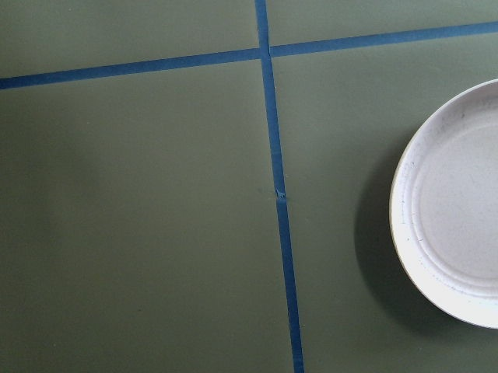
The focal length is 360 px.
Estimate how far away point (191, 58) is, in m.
0.34
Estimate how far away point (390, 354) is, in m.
0.36
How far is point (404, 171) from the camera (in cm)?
33.1
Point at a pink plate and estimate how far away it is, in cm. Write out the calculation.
Pixel: (458, 225)
Edges: (443, 105), (443, 311)
Span in the image = 311 − 105 = 206 px
Real span ≈ 18.7 cm
Depth = focal length × real span / span in the image = 360 × 18.7 / 206 = 32.7 cm
